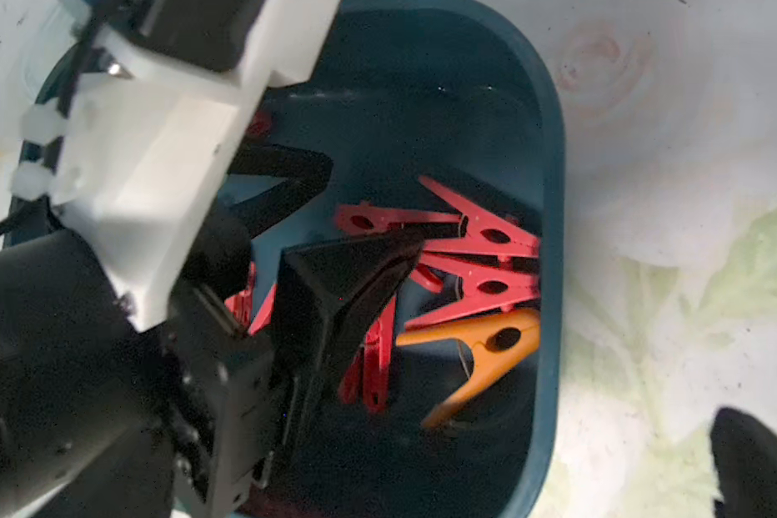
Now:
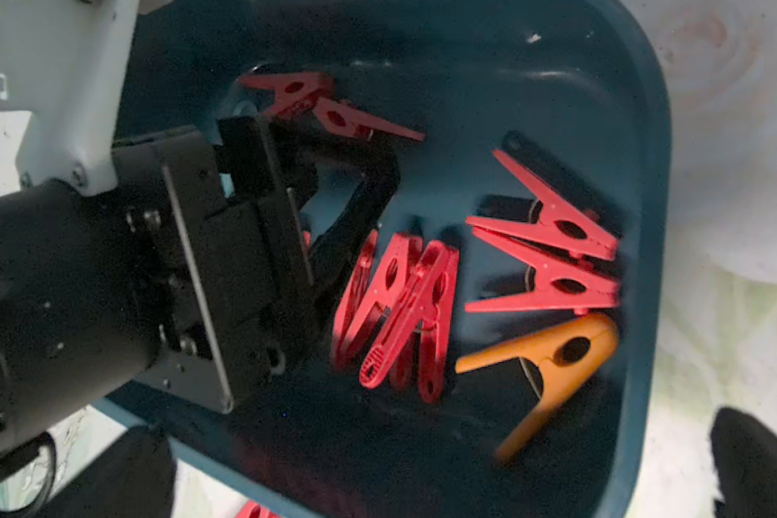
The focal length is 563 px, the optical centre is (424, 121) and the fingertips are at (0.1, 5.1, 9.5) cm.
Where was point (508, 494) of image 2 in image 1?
[443, 479]
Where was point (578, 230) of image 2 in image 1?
[503, 235]
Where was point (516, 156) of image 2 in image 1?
[440, 179]
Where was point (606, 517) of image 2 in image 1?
[527, 485]
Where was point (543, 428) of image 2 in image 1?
[467, 405]
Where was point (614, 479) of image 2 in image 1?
[532, 450]
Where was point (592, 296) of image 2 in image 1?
[514, 292]
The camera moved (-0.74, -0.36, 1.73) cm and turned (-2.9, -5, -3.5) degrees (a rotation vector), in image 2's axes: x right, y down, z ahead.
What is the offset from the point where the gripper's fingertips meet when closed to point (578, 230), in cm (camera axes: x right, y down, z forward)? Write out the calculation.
In image 1: (503, 235)
Lens distortion: small
Without the rotation = (503, 235) rotated by (2.9, 5, 3.5) degrees = (547, 213)
Parallax in x = 547 - 578 = -31 px
Pixels from centre = 547 - 424 = 123 px
Depth = (focal length · move right - pixels from centre · move ahead) / parallax = (563 · (-0.74) - 123 · 1.73) / (-31) = (-416.62 - 212.79) / (-31) = -629.41 / (-31) = 20.3 cm
Right of the camera ≈ 5.5 cm
Down from the camera ≈ 3.7 cm
Offset = (right, down, depth) - fingertips = (5.5, 3.7, 20.3) - (0.1, 5.1, 9.5) = (5.4, -1.4, 10.8) cm
Is that point where the fingertips would close? no
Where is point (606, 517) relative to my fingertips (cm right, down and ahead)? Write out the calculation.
In image 1: (527, 485)
Lens distortion: small
Without the rotation = (527, 485) rotated by (2.9, 5, 3.5) degrees = (553, 459)
Parallax in y = 459 - 517 = -58 px
Pixels from centre = 459 - 121 = 338 px
Depth = (focal length · move down - pixels from centre · move ahead) / parallax = (563 · (-0.36) - 338 · 1.73) / (-58) = (-202.68 - 584.74) / (-58) = -787.42 / (-58) = 13.6 cm
Right of the camera ≈ 4.4 cm
Down from the camera ≈ 8.9 cm
Offset = (right, down, depth) - fingertips = (4.4, 8.9, 13.6) - (0.1, 5.1, 9.5) = (4.3, 3.8, 4.1) cm
Is that point where the fingertips would close? no
